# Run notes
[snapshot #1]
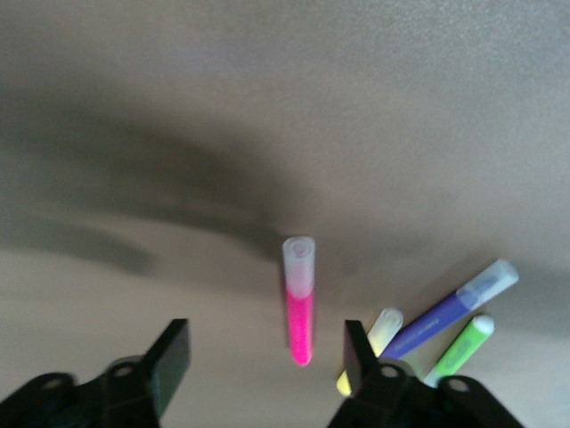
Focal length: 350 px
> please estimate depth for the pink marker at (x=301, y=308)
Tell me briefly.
20.0 centimeters, roughly.
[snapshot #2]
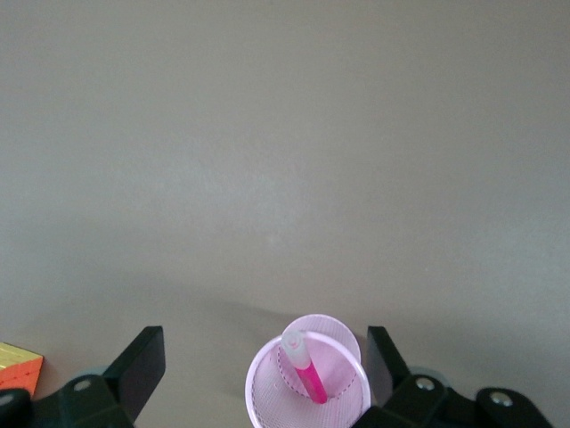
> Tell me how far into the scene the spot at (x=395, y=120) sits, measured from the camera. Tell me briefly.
34.9 centimeters, roughly.
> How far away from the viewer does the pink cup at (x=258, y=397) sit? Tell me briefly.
That's 26.7 centimeters.
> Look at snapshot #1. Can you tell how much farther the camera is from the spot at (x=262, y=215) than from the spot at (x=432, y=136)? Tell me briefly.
I'd say 2.1 centimeters.
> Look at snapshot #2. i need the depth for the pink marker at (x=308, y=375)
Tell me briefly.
The depth is 26.9 centimeters.
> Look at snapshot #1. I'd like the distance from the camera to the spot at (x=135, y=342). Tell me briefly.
22.5 centimeters from the camera.
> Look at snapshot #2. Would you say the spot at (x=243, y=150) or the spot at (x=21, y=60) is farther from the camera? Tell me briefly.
It's the spot at (x=21, y=60).
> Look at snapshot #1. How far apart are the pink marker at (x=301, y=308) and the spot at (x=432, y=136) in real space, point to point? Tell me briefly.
The distance is about 11.7 centimeters.
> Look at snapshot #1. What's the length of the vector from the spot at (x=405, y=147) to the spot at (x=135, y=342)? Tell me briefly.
Around 20.3 centimeters.
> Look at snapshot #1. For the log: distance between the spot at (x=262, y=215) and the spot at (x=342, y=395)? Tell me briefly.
Around 27.7 centimeters, point to point.
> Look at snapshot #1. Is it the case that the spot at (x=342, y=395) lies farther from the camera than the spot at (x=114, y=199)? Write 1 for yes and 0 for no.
1
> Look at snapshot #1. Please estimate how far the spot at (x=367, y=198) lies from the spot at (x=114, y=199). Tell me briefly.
10.7 centimeters or so.
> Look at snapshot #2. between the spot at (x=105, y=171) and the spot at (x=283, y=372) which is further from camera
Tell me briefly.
The spot at (x=105, y=171) is the farther one.
